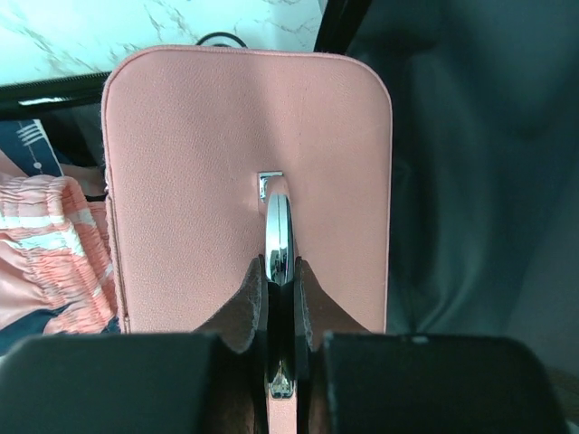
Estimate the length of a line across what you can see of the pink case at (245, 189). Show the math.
Physical span ≈ 12.9 cm
Endpoints: (108, 189), (390, 189)
Apparent span = 390 - 108 = 282 px
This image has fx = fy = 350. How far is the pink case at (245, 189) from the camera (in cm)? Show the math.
Depth = focal length · physical span / apparent span = 350 · 12.9 / 282 = 16.0 cm
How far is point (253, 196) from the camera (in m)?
0.16
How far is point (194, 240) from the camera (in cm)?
15.1
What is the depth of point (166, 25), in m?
0.34
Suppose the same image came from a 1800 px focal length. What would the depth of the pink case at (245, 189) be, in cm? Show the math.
Depth = focal length · physical span / apparent span = 1800 · 12.9 / 282 = 82.3 cm
